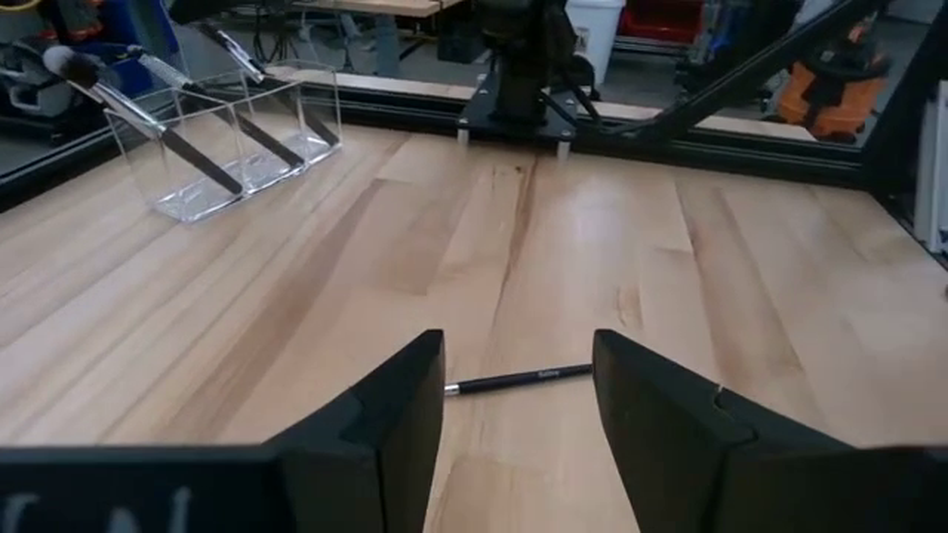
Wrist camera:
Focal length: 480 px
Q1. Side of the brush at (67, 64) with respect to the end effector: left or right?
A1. left

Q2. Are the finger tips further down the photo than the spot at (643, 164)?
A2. yes

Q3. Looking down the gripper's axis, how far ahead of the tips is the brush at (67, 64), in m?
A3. 0.233m

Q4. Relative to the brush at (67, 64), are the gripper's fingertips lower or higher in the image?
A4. lower

